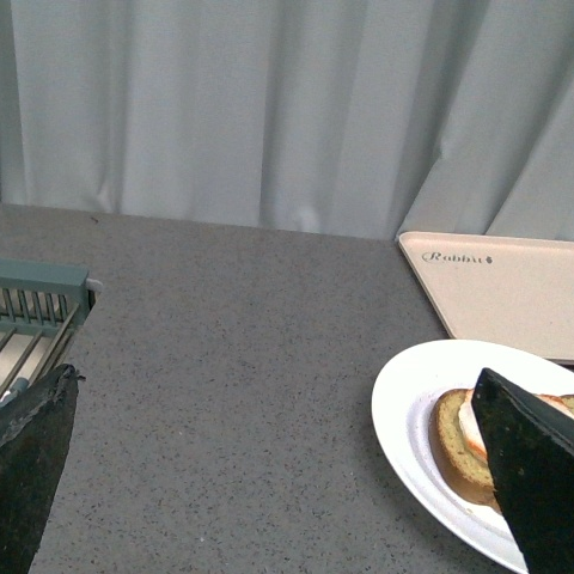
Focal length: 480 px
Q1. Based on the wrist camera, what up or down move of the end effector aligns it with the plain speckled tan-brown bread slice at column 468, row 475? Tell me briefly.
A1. Nudge it 22.2 cm down.

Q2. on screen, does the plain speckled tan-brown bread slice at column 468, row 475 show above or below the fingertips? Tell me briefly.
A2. In the image, the plain speckled tan-brown bread slice at column 468, row 475 is below the fingertips.

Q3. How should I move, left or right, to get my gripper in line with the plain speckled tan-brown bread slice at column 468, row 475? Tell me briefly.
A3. I'd say right.

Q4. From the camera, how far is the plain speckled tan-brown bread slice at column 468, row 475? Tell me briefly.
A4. The camera is 34.7 cm from the plain speckled tan-brown bread slice at column 468, row 475.

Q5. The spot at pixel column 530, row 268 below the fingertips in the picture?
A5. No.

